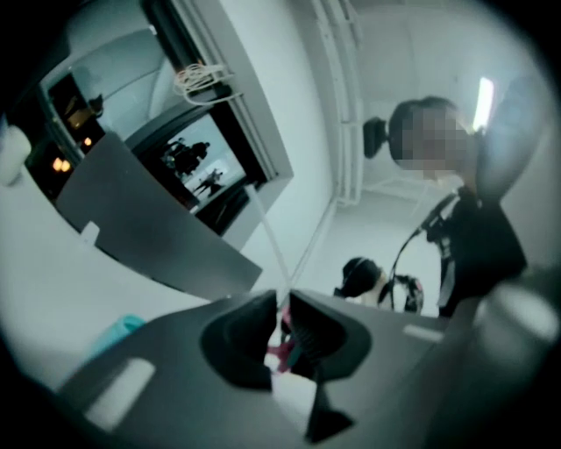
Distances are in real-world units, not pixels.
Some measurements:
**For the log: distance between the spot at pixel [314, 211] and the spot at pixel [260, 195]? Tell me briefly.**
Straight line: 34.2 inches.

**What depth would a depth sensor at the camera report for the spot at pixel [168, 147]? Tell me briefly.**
Somewhere near 25.8 inches.

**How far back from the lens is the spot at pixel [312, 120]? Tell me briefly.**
Maybe 44.5 inches.

